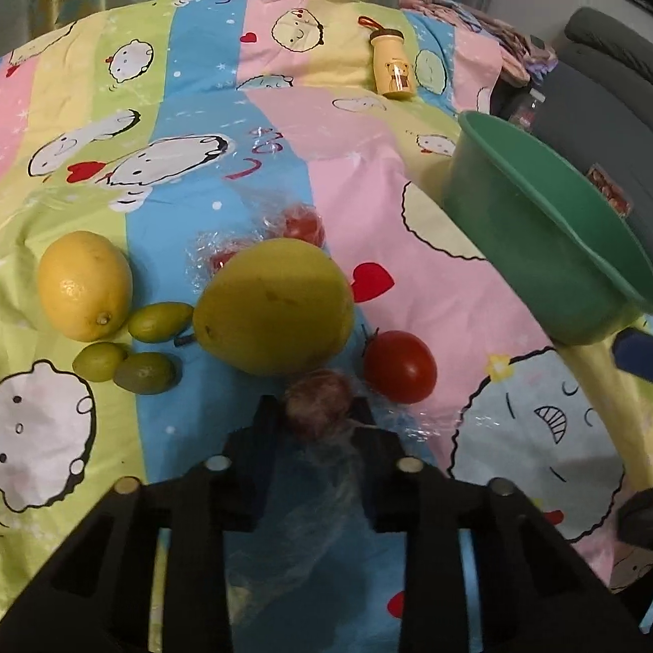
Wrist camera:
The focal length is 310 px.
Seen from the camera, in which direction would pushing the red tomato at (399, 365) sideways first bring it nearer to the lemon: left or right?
left
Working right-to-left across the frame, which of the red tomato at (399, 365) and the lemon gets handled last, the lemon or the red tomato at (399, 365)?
the lemon
